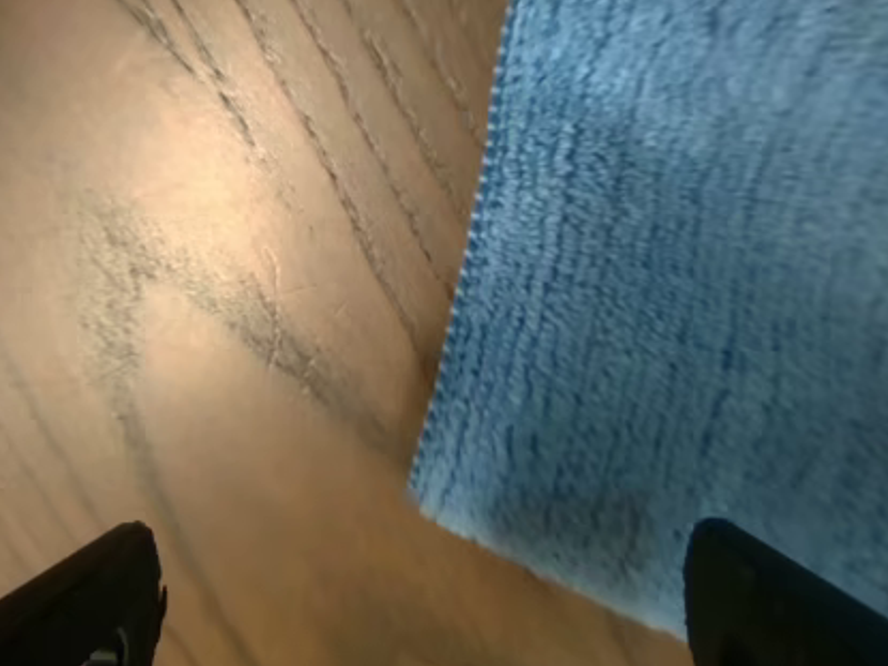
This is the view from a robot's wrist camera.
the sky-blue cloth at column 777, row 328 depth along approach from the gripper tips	3.0 centimeters
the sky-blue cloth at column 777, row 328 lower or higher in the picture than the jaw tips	higher
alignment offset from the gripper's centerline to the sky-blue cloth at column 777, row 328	5.9 centimeters right / 2.4 centimeters up
